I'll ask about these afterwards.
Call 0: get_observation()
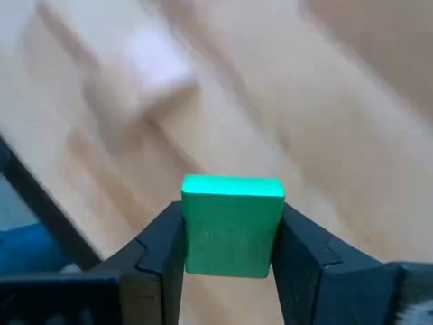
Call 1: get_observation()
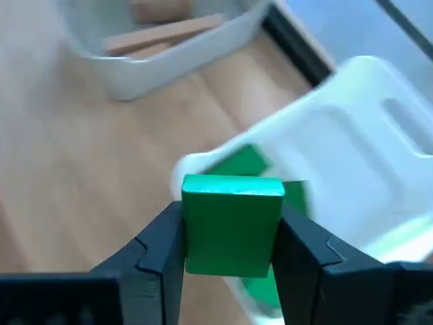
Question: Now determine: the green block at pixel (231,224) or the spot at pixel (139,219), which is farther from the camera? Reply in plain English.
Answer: Given the green block at pixel (231,224) and the spot at pixel (139,219), the farther one from the lens is the spot at pixel (139,219).

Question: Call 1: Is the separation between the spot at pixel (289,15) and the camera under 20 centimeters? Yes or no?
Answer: no

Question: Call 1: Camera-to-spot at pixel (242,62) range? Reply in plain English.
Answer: The spot at pixel (242,62) appears at a camera distance of 32 centimeters.

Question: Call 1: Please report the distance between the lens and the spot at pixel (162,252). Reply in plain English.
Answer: The spot at pixel (162,252) appears at a camera distance of 7 centimeters.

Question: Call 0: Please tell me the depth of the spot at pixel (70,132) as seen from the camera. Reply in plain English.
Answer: The z-distance from the camera to the spot at pixel (70,132) is 18 centimeters.

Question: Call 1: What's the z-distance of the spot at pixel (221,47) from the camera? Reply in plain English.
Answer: The camera is separated from the spot at pixel (221,47) by 30 centimeters.

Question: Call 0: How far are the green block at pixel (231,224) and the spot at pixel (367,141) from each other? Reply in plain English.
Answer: Measured in 3D, the distance from the green block at pixel (231,224) to the spot at pixel (367,141) is 8 centimeters.

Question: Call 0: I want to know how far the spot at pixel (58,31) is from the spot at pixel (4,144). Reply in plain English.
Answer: The 3D distance between the spot at pixel (58,31) and the spot at pixel (4,144) comes to 9 centimeters.

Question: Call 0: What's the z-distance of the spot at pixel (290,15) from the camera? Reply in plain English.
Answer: Relative to the camera, the spot at pixel (290,15) sits at a depth of 13 centimeters.

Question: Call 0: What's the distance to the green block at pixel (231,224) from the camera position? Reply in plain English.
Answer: The distance from the camera to the green block at pixel (231,224) is 9 centimeters.

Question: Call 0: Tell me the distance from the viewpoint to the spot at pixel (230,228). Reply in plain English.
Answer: The range from the camera to the spot at pixel (230,228) is 9 centimeters.

